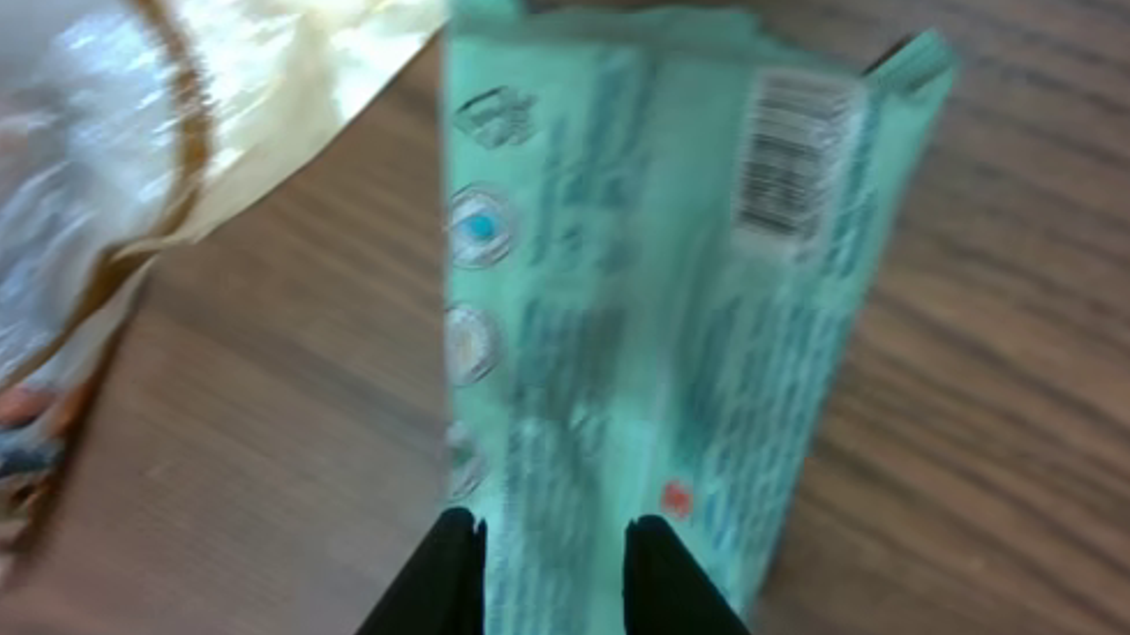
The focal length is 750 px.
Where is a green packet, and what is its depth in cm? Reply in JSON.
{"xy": [682, 162], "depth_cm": 11.8}
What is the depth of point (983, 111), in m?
0.128
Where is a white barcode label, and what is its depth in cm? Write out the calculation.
Pixel: (805, 111)
Edge pixels: (773, 244), (816, 72)
Size in pixels = √((816 - 773)² + (244 - 72)²) = 177 px
Real size ≈ 2.7 cm
Depth = focal length × real size / size in pixels = 750 × 2.7 / 177 = 11.4 cm
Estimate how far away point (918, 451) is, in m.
0.143
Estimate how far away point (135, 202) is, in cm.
14.2
